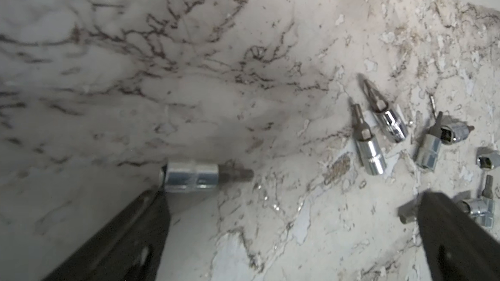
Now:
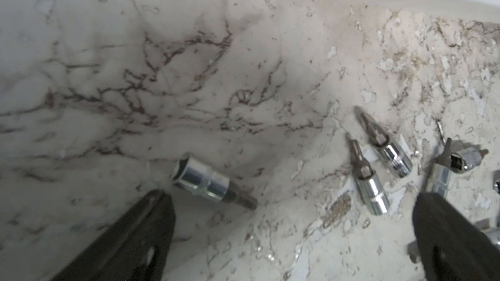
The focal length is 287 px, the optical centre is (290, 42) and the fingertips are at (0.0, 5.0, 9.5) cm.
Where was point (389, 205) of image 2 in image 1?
[385, 168]
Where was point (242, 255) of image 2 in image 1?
[250, 203]
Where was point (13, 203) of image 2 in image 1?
[39, 132]
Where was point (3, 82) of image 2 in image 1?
[31, 13]
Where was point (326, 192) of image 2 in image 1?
[328, 151]
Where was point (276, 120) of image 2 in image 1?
[287, 78]
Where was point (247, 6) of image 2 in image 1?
out of view
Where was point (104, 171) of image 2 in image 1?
[125, 110]
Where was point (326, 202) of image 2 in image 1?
[327, 160]
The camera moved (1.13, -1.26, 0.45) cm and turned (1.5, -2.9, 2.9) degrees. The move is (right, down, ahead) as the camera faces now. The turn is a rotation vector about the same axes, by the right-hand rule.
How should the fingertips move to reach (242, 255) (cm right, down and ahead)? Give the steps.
In image 1: (250, 203)
Lens distortion: small
Corrected for the turn = (250, 203) rotated by (-1.5, 2.9, -2.9) degrees = (273, 214)
Disparity in y = 214 - 255 = -41 px
Pixels from centre = 214 - 42 = 172 px
Depth = (focal length * move down - pixels from centre * move ahead) / disparity = (287 * (-1.26) - 172 * 0.45) / (-41) = (-361.62 - 77.4) / (-41) = -439.02 / (-41) = 10.7 cm
Right of the camera ≈ -1.8 cm
Down from the camera ≈ 7.4 cm
Offset = (right, down, depth) - fingertips = (-1.8, 7.4, 10.7) - (0.0, 5.0, 9.5) = (-1.8, 2.4, 1.2) cm
Is that point where the fingertips would close? no
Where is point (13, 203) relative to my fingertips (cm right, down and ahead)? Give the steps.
In image 1: (39, 132)
Lens distortion: small
Corrected for the turn = (39, 132) rotated by (-1.5, 2.9, -2.9) degrees = (66, 148)
Disparity in y = 148 - 203 = -55 px
Pixels from centre = 148 - 42 = 106 px
Depth = (focal length * move down - pixels from centre * move ahead) / disparity = (287 * (-1.26) - 106 * 0.45) / (-55) = (-361.62 - 47.7) / (-55) = -409.32 / (-55) = 7.4 cm
Right of the camera ≈ -7.2 cm
Down from the camera ≈ 3.9 cm
Offset = (right, down, depth) - fingertips = (-7.2, 3.9, 7.4) - (0.0, 5.0, 9.5) = (-7.2, -1.1, -2.1) cm
Is that point where the fingertips would close? no
